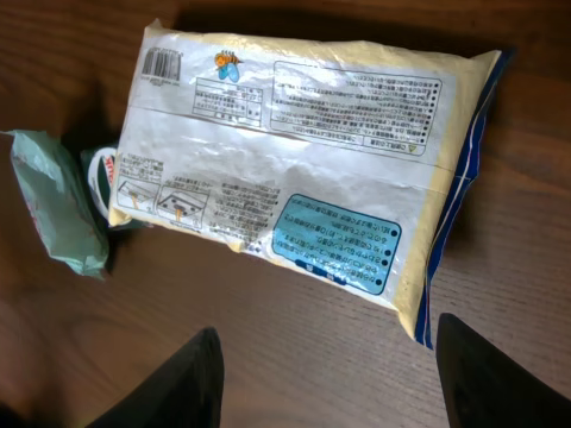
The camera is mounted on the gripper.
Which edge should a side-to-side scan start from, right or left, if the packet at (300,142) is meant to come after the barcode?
Left
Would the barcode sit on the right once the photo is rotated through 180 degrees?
Yes
